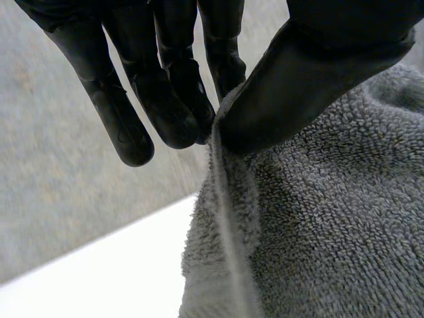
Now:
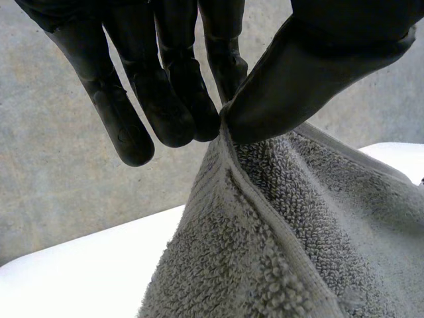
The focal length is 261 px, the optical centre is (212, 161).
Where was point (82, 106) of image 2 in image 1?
[23, 127]
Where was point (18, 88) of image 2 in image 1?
out of view
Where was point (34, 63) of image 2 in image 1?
out of view
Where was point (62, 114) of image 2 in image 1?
[1, 138]
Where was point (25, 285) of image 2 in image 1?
out of view
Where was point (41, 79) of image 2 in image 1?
out of view
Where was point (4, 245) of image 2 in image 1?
out of view
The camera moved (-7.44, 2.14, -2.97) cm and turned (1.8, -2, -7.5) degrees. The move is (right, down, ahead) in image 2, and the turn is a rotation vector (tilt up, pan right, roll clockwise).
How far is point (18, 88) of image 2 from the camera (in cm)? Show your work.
Same point in image 1: out of view, so can't triangulate
Depth by eye ≈ 56.6 cm
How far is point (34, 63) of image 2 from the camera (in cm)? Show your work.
Same point in image 1: out of view, so can't triangulate
Depth by eye ≈ 56.9 cm
